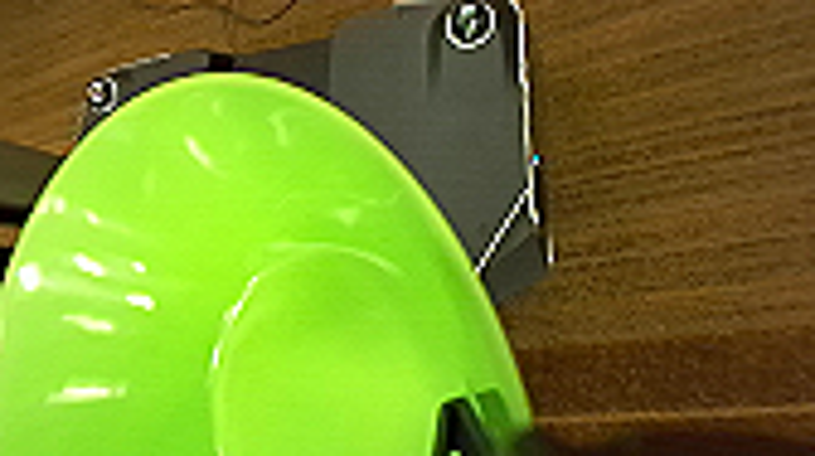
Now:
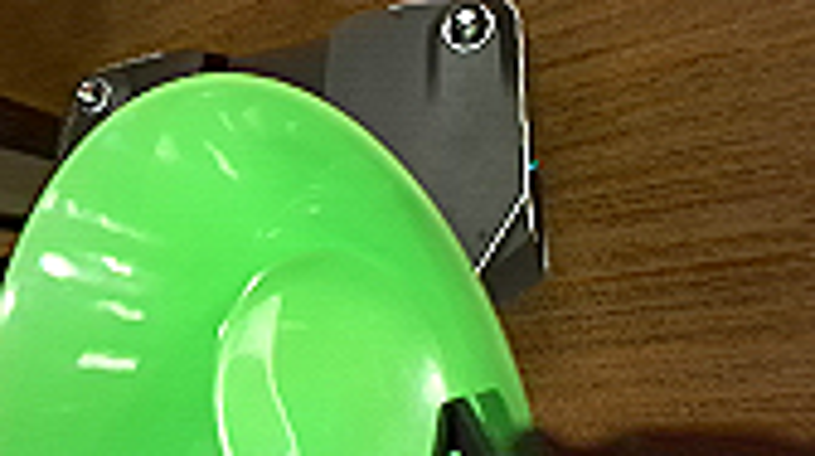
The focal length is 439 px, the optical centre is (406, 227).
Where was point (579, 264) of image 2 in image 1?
[585, 257]
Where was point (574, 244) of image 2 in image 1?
[580, 236]
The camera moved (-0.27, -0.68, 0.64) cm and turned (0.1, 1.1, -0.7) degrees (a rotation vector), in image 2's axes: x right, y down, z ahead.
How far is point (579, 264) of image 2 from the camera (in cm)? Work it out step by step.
In image 1: (585, 257)
Lens distortion: small
With the camera's turn undone = (585, 257) rotated by (-0.1, -1.1, 0.7) degrees = (575, 260)
Parallax in x = 575 - 579 = -4 px, too small to triangulate
Estimated depth ≈ 54.4 cm
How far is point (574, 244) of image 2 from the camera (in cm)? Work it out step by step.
In image 1: (580, 236)
Lens distortion: small
With the camera's turn undone = (580, 236) rotated by (-0.1, -1.1, 0.7) degrees = (570, 239)
Parallax in y = 239 - 244 = -5 px, too small to triangulate
Estimated depth ≈ 53.8 cm
